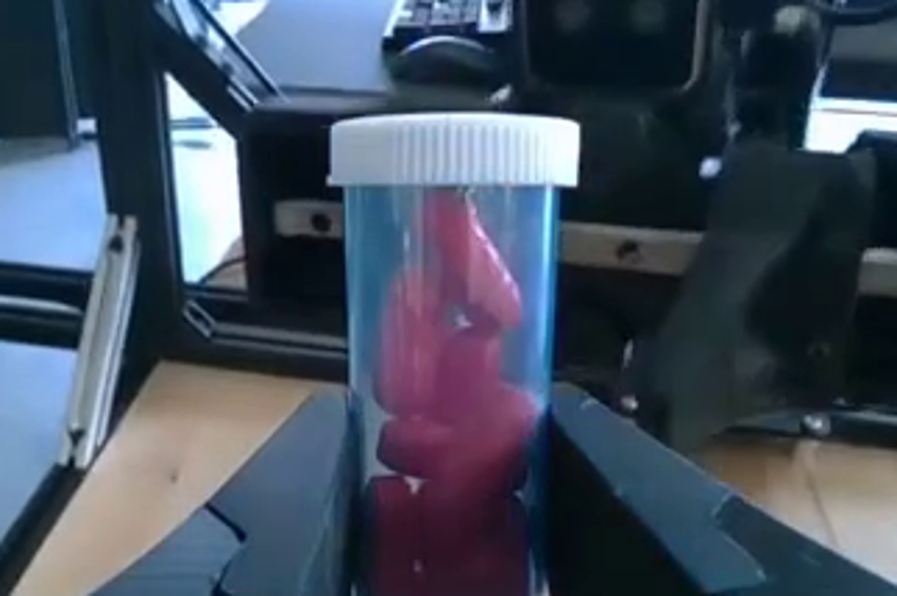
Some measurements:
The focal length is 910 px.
Query: Next: overall length of the white cap at (408, 149).
Result: 2.6 cm
